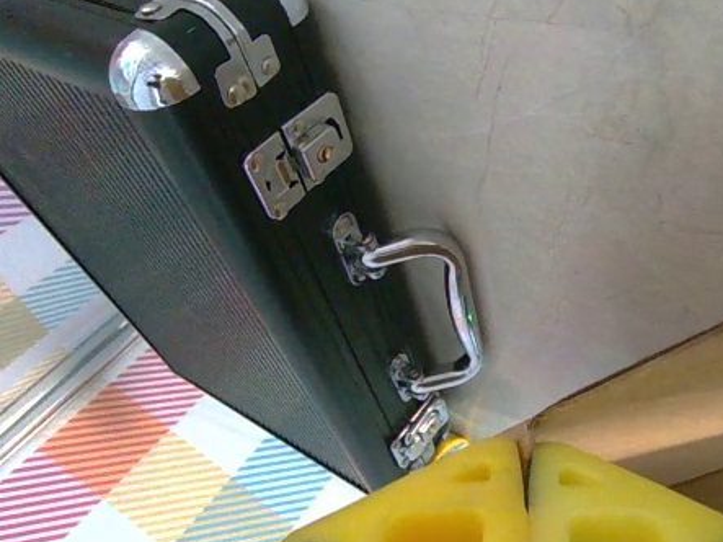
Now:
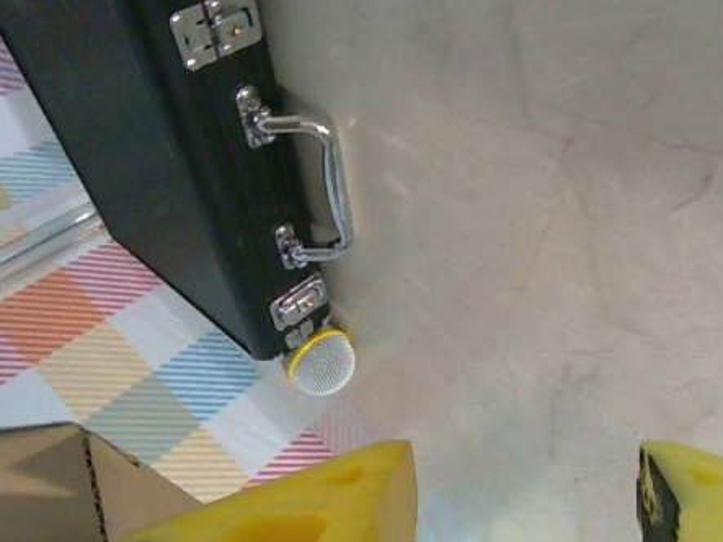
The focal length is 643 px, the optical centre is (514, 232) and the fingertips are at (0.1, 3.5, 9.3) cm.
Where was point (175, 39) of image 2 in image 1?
[253, 187]
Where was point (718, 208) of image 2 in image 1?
out of view
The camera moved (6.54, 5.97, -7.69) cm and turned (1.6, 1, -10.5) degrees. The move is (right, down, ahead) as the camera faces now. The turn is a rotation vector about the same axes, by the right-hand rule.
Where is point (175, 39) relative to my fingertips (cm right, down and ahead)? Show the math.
Match in image 1: (253, 187)
Lens distortion: small
Without the rotation = (253, 187) rotated by (-1.6, -1, 10.5) degrees = (252, 157)
Parallax in y = 157 - 39 = 118 px
Pixels from centre = 157 - 232 = -75 px
Depth = (focal length · move down - pixels from centre · move ahead) / parallax = (643 · 5.97 - (-75) · (-7.69)) / 118 = (3838.71 - 576.75) / 118 = 3261.96 / 118 = 27.6 cm
Right of the camera = (x - centre x) · depth / focal length = (175 - 514) · 27.6 / 643 = -14.6 cm
Down from the camera = (y - centre y) · depth / focal length = (39 - 232) · 27.6 / 643 = -8.3 cm
From the fingertips = (right, down, depth) - fingertips = (-14.6, -8.3, 27.6) - (0.1, 3.5, 9.3) = (-14.7, -11.8, 18.3) cm
Between the fingers? no
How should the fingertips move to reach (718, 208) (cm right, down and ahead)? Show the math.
Match in image 1: out of view, so can't triangulate
Estimated depth ≈ 21.1 cm
Right of the camera = (x - centre x) · depth / focal length = (718 - 514) · 21.1 / 643 = 6.7 cm
Down from the camera = (y - centre y) · depth / focal length = (208 - 232) · 21.1 / 643 = -0.8 cm
From the fingertips = (right, down, depth) - fingertips = (6.7, -0.8, 21.1) - (0.1, 3.5, 9.3) = (6.6, -4.3, 11.8) cm
Between the fingers? no
